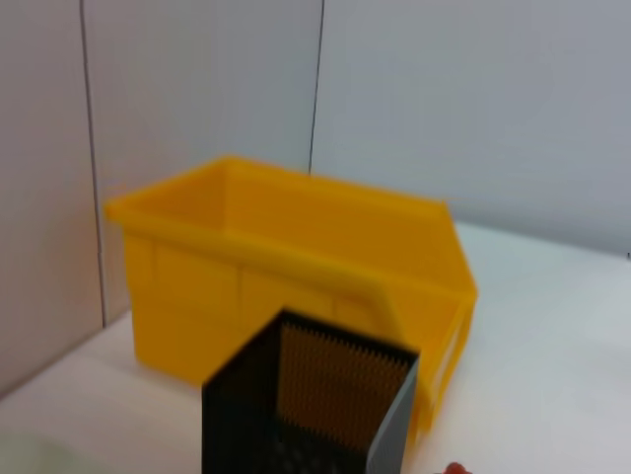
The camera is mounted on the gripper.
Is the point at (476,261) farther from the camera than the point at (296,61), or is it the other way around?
The point at (296,61).
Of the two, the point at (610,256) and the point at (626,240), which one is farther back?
The point at (626,240).
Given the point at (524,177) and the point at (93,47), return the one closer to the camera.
The point at (93,47).
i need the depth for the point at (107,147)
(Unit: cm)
About 42.0 cm.
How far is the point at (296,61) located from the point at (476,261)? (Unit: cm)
About 31.1 cm.
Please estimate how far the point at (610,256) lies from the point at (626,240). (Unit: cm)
About 13.1 cm.
